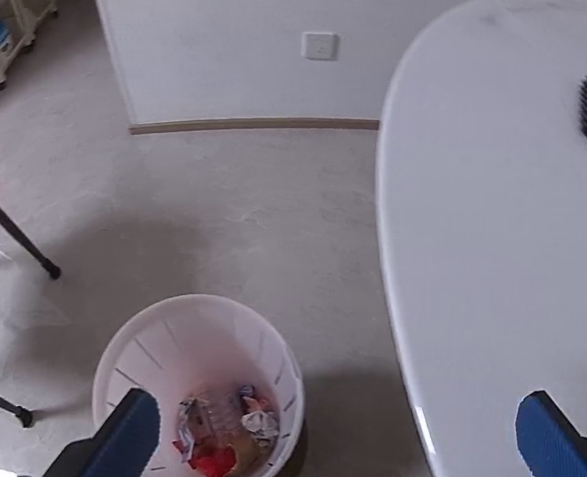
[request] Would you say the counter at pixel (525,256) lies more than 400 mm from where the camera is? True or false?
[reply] false
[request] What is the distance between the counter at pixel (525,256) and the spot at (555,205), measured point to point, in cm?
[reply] ~7 cm
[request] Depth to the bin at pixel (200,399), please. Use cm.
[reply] ~71 cm
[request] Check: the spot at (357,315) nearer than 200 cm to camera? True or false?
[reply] true
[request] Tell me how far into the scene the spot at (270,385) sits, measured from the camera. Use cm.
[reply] ~64 cm
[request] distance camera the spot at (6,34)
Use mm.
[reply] ~1663 mm
